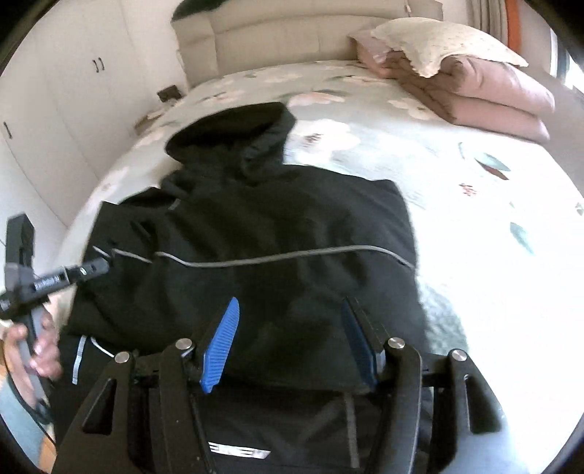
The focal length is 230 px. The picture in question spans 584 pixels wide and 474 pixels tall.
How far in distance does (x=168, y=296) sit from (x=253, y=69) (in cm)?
150.4

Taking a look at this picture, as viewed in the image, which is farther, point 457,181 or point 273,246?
point 457,181

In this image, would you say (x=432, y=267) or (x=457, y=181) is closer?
(x=432, y=267)

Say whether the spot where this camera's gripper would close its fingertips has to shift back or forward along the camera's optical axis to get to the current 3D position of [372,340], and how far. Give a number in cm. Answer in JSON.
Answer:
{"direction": "back", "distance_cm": 5.4}

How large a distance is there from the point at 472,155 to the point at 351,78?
2.150 feet

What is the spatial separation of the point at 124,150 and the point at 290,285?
177.3 cm

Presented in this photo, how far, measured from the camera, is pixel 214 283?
197 millimetres

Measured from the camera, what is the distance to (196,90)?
103.4 centimetres

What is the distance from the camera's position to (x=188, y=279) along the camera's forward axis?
0.657 feet

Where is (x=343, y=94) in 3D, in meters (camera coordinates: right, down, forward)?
(0.165, -0.475, 0.596)

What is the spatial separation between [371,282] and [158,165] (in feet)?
1.812

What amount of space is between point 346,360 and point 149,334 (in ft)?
0.563

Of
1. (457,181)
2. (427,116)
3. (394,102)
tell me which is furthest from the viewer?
(394,102)

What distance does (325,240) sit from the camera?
203 millimetres

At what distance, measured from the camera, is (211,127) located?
15.73 inches

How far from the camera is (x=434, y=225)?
0.829 feet

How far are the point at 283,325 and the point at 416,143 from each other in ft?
1.400

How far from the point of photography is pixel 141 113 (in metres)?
1.315

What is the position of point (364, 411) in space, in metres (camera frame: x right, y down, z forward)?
(0.058, 0.136, 0.134)

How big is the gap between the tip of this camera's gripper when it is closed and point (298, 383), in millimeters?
67

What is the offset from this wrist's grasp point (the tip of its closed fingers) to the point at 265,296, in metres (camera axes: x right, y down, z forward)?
(-0.024, 0.010, 0.055)

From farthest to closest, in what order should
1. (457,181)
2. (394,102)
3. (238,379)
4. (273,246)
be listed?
(394,102)
(457,181)
(273,246)
(238,379)

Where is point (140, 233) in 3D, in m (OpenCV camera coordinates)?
(-0.200, -0.011, 0.247)

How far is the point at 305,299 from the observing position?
17.6 cm

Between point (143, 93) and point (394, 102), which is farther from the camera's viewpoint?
point (143, 93)

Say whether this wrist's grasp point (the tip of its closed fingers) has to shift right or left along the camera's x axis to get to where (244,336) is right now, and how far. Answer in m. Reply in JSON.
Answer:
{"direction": "left", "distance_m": 0.040}

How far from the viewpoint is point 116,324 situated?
6.49 inches
